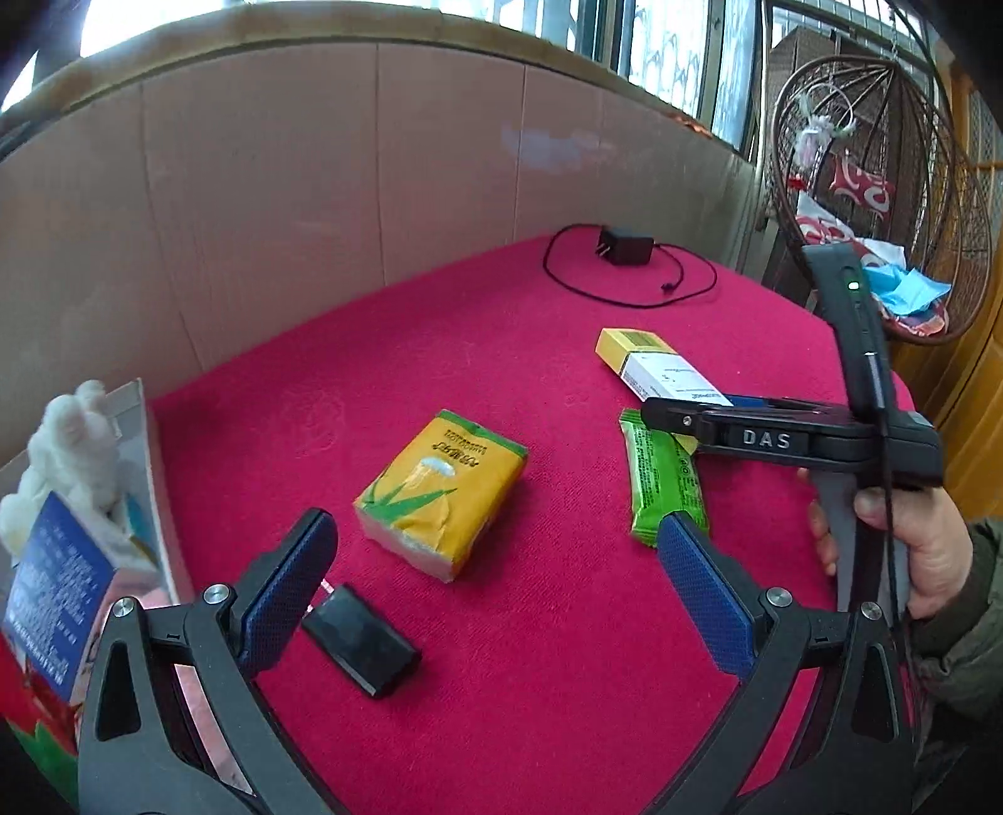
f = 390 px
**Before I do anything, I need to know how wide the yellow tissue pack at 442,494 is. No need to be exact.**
5 cm

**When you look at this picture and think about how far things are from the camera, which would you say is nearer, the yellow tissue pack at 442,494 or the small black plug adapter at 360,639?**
the small black plug adapter

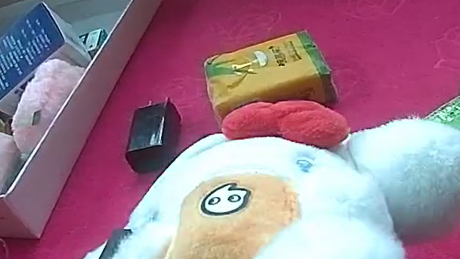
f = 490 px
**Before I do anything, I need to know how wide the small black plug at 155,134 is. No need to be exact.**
3 cm

